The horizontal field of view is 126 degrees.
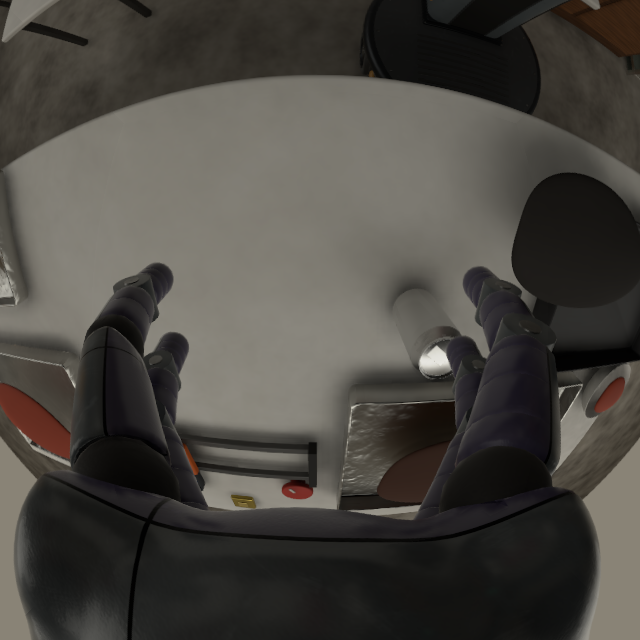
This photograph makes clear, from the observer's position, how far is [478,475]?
39 mm

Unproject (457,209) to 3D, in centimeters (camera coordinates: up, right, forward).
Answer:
(13.4, 16.6, 30.8)

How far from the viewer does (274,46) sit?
27.39 inches

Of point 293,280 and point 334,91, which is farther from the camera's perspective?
point 293,280

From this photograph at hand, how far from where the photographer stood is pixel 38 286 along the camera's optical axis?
356 millimetres

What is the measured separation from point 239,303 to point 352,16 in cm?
111.6

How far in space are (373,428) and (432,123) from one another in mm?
472

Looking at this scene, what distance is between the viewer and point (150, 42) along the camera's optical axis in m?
0.627

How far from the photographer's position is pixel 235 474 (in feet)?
1.764

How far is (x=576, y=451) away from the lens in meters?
1.953

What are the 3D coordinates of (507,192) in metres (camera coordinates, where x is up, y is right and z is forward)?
(0.162, 0.238, 0.291)

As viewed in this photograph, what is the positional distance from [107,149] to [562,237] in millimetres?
559

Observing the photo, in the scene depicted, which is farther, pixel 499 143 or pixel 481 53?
pixel 481 53

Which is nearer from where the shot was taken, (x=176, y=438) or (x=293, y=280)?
(x=176, y=438)

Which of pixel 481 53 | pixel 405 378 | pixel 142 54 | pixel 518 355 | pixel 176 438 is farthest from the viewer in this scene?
pixel 142 54

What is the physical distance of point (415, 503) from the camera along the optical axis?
0.583 metres

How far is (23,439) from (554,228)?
4.896m

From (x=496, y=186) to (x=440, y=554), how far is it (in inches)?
15.24

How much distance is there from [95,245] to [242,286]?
24.1cm

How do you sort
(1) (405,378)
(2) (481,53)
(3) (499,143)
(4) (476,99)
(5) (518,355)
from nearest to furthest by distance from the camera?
(5) (518,355) < (4) (476,99) < (3) (499,143) < (1) (405,378) < (2) (481,53)

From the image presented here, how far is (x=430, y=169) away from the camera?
0.940 feet

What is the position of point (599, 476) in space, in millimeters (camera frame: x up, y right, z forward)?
(-2437, 4352, 2528)

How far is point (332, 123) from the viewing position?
26.6cm
